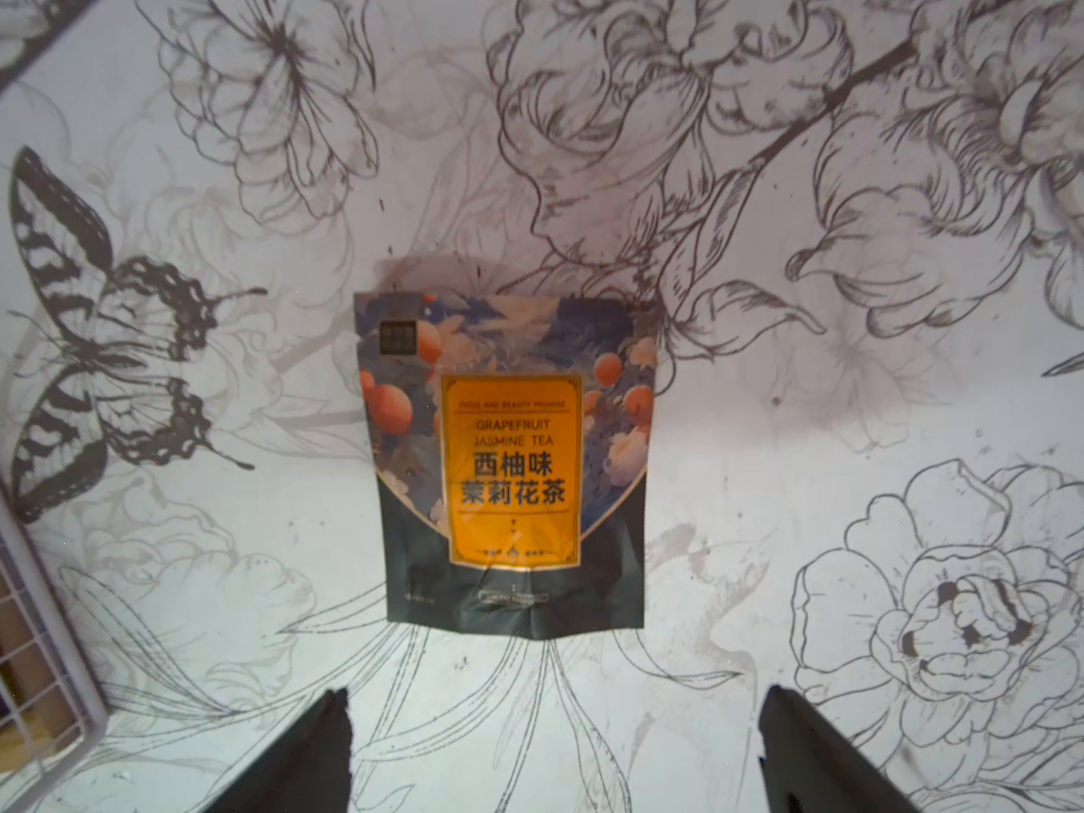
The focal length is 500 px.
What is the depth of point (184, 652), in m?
0.15
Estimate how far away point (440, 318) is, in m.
0.12
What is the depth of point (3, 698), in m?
0.13
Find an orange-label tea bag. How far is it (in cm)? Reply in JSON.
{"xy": [512, 438], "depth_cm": 13.6}
